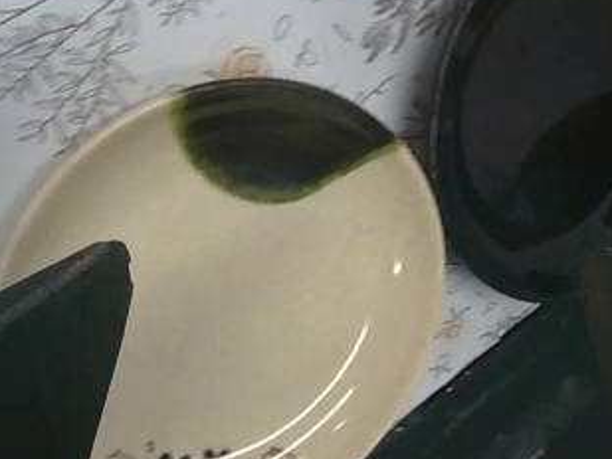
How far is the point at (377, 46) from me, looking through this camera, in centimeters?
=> That's 26.2 centimeters.
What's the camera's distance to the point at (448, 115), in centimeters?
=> It's 26.7 centimeters away.
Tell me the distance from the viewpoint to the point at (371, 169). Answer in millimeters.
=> I'd say 259 millimeters.
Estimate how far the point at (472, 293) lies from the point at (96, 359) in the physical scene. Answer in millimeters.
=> 205 millimeters
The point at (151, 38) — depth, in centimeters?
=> The point at (151, 38) sits about 22.6 centimeters away.
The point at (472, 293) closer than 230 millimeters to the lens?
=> no
